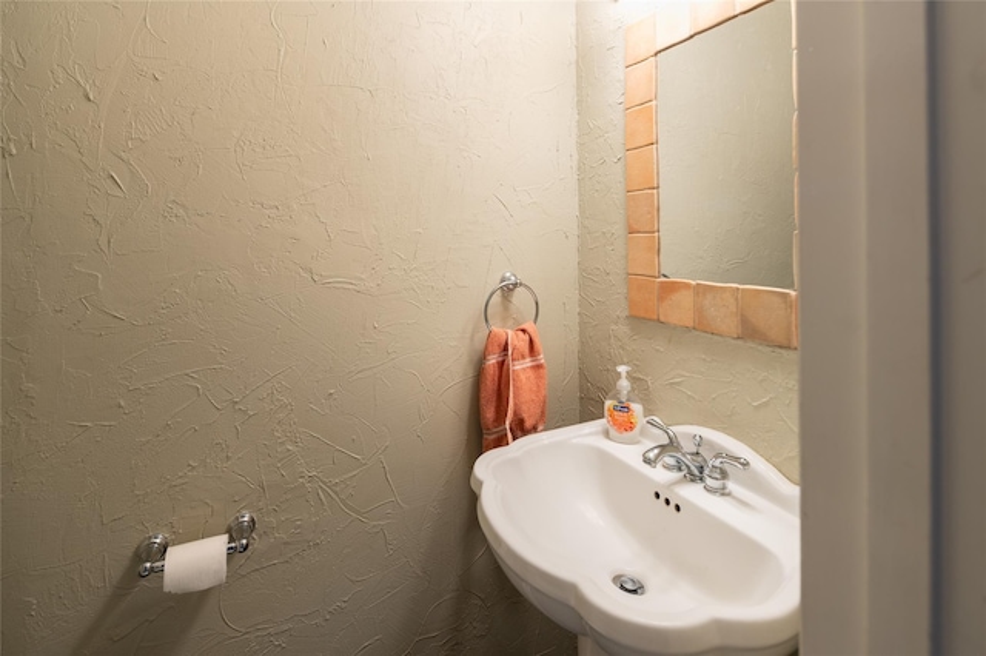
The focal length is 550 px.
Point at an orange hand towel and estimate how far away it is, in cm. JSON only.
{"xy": [512, 385], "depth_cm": 127.2}
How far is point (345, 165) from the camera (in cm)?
115.2
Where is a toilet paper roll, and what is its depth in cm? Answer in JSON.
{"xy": [196, 565], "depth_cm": 100.2}
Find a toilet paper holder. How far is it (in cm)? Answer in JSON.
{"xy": [160, 544], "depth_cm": 104.1}
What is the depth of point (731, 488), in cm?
102.9
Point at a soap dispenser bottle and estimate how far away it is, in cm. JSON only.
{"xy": [624, 411], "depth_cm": 120.3}
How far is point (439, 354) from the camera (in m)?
1.277
